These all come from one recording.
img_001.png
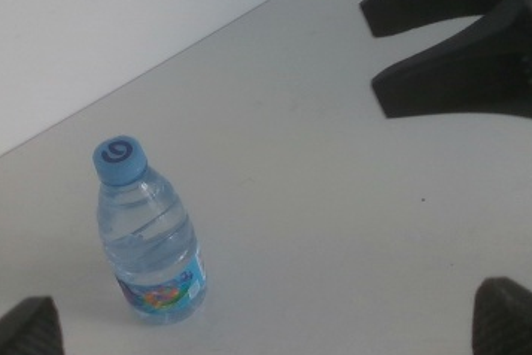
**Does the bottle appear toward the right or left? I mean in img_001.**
left

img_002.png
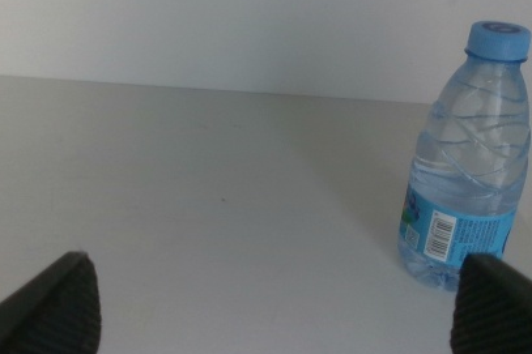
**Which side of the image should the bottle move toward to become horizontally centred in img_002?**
left

